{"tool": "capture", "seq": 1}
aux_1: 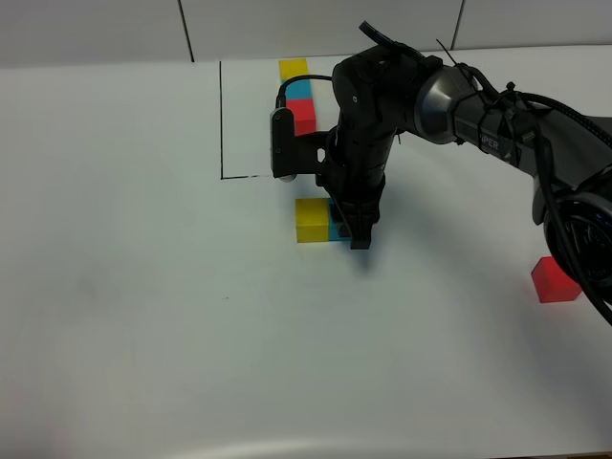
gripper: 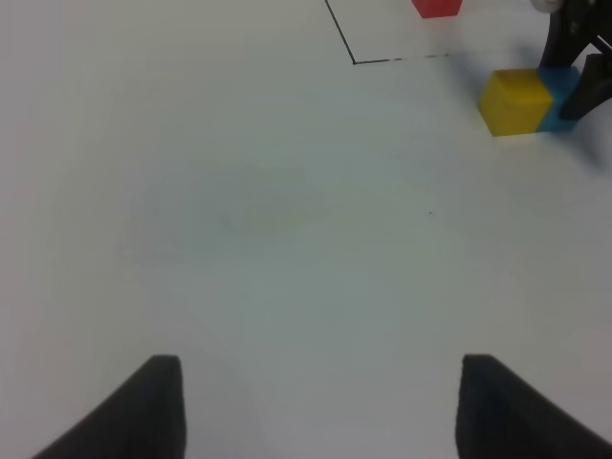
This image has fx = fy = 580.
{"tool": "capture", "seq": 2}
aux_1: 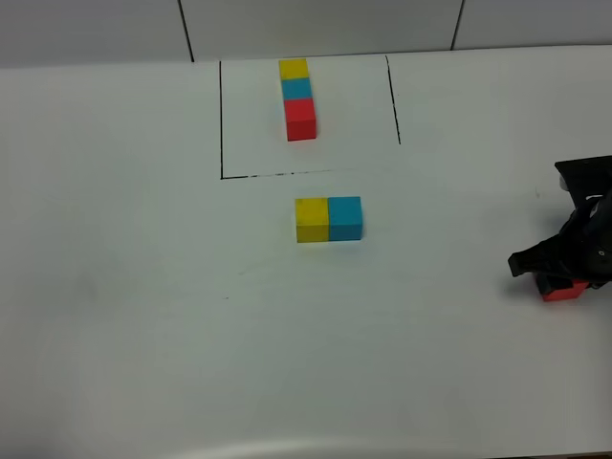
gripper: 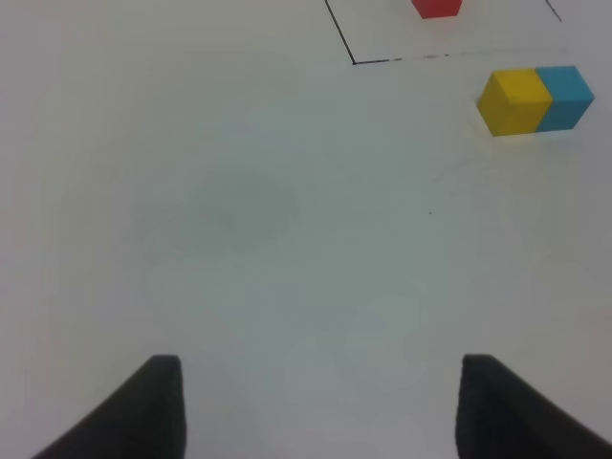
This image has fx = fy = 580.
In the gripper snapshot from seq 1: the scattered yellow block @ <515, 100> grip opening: 5.8 centimetres
